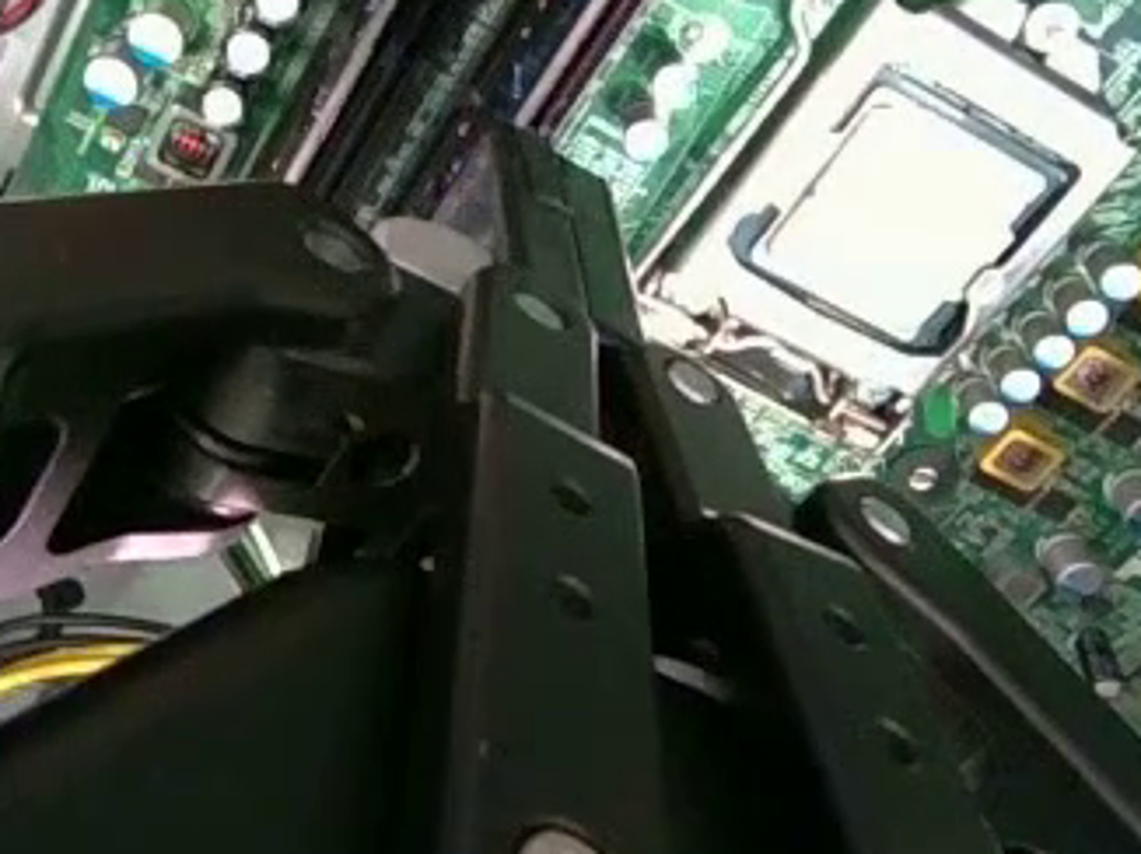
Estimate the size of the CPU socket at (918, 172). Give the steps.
Real size ≈ 5.5 cm
Endpoints: (782, 349), (1013, 50)
Size in the image = √((1013 − 782)² + (349 − 50)²) = 378 px
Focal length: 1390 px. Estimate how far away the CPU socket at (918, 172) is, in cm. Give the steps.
Depth = focal length × real size ÷ size in the image = 1390 × 5.5 ÷ 378 = 20.2 cm
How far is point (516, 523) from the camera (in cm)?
8.9
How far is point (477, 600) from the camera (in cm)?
8.0
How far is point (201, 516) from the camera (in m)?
0.11
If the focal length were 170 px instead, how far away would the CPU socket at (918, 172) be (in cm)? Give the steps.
Depth = focal length × real size ÷ size in the image = 170 × 5.5 ÷ 378 = 2.5 cm
